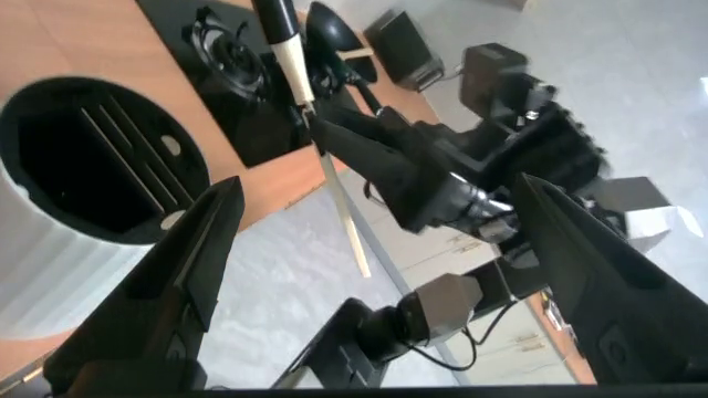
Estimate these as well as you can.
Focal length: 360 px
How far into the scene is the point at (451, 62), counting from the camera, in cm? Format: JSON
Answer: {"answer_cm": 206.4}
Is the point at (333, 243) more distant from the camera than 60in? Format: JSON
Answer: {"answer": true}
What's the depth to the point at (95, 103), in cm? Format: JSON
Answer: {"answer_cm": 26.1}
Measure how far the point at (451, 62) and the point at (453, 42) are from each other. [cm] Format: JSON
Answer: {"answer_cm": 10.9}
